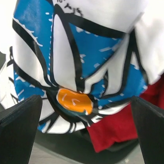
Is it the white daisy t-shirt at 81,44 or the red t-shirt at 113,129 that's closer to the camera? The white daisy t-shirt is closest.
Need the closer of the surface at 149,129 and the surface at 97,161 to the camera. The surface at 149,129 is nearer the lens.
How far does the surface at 117,129 lie from the point of view of this shot in m? That's 0.218 m.
closest to cam between the surface at 146,140 and the surface at 137,50? the surface at 146,140
Which is further into the scene, the surface at 60,29 or the surface at 96,88? The surface at 96,88 sits farther back.
